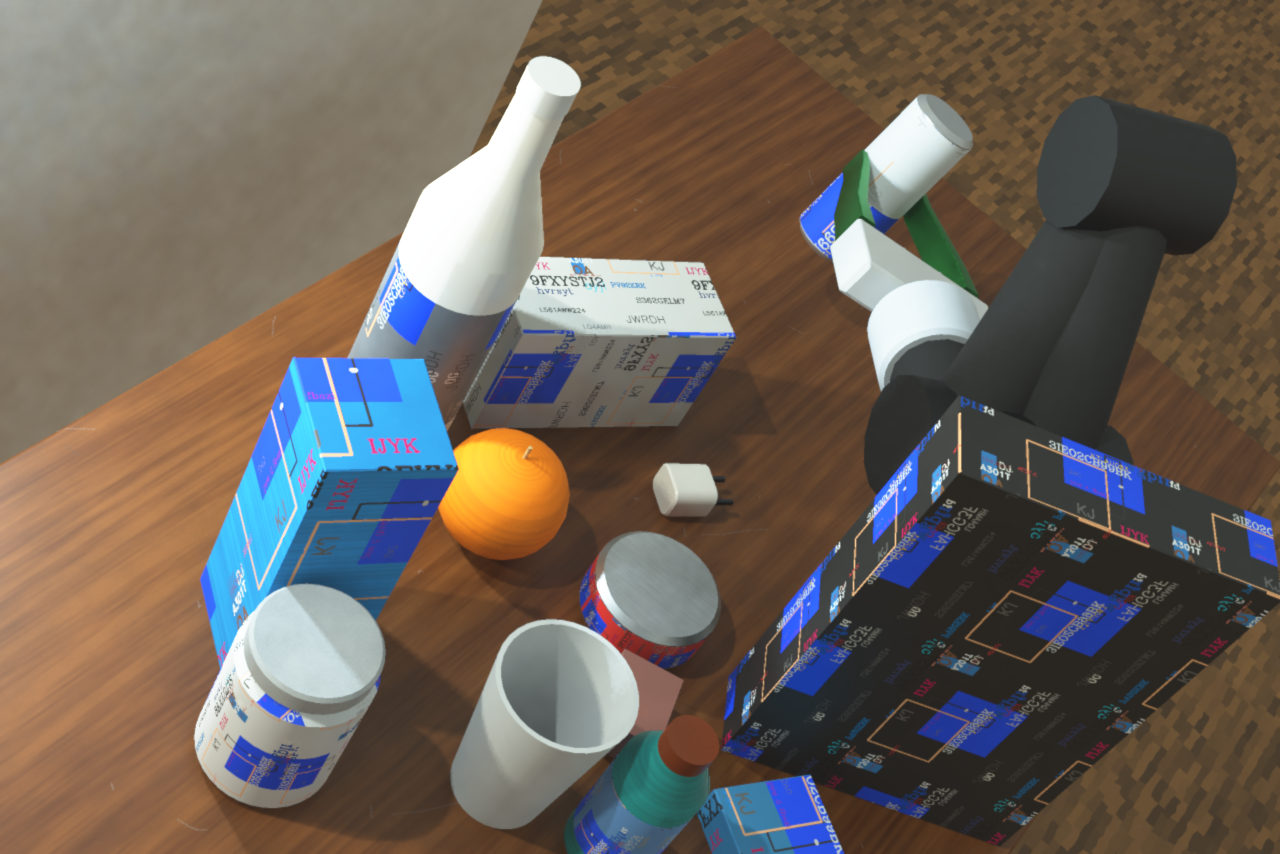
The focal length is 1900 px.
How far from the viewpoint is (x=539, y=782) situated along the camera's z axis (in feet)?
3.320

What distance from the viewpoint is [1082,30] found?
349.5 cm

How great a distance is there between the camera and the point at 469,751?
3.398 feet

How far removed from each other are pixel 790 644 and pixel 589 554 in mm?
167

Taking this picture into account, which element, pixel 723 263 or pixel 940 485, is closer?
pixel 940 485

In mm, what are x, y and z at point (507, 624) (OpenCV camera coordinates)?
(-80, 120, 1155)

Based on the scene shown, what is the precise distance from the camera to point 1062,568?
100.5cm

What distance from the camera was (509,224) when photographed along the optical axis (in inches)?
41.51

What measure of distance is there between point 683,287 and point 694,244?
19.5 centimetres

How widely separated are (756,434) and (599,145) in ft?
0.933

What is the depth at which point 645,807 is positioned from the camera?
1.010 metres

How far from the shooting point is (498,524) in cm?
113.1

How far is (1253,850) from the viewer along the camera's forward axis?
2364 millimetres

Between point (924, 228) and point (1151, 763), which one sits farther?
point (1151, 763)

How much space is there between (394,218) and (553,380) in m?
0.741

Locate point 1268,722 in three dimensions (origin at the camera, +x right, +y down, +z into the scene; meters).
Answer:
(0.833, 0.392, 2.522)

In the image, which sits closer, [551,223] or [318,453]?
[318,453]
